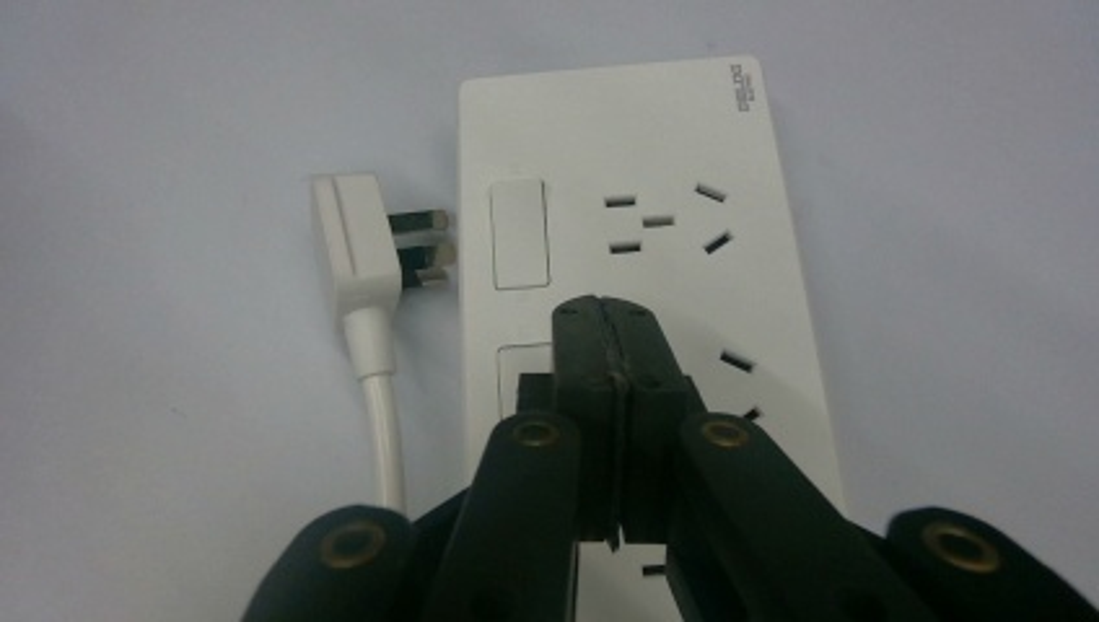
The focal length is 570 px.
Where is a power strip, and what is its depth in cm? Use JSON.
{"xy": [623, 193], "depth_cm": 14.7}
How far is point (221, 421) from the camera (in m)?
0.163
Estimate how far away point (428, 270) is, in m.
0.167
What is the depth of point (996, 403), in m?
0.151
